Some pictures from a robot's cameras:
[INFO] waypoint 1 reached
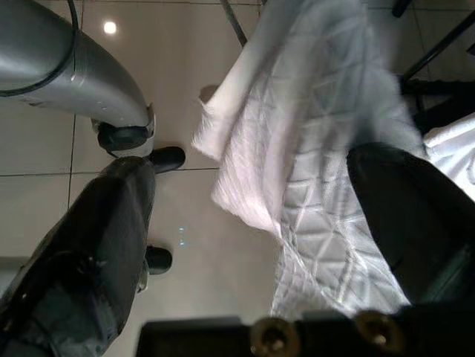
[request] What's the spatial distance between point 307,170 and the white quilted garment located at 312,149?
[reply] 1.0 centimetres
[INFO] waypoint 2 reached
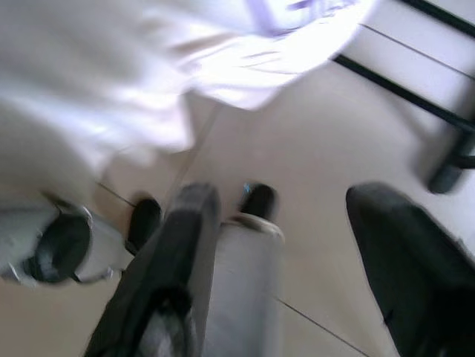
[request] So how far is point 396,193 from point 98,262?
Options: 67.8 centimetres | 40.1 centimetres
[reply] 40.1 centimetres
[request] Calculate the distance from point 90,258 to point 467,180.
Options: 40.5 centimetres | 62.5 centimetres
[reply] 62.5 centimetres
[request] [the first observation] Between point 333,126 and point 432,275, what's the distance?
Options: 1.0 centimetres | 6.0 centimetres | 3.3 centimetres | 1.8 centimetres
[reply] 6.0 centimetres
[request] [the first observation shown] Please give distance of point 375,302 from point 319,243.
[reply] 2.5 centimetres
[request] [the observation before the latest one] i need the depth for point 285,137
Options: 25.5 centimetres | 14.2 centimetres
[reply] 14.2 centimetres
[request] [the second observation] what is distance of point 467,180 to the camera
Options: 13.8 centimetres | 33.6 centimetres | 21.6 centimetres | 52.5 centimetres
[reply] 52.5 centimetres
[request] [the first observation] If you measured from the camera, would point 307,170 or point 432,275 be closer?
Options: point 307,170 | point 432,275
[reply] point 432,275
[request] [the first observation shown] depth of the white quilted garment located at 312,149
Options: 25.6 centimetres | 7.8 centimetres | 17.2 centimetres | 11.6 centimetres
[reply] 11.6 centimetres
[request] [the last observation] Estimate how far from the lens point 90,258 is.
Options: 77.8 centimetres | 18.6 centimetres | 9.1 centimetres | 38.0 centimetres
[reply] 38.0 centimetres
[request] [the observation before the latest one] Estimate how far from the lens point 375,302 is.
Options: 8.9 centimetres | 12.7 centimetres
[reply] 8.9 centimetres
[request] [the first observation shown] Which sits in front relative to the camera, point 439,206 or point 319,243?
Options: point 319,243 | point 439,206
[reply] point 439,206
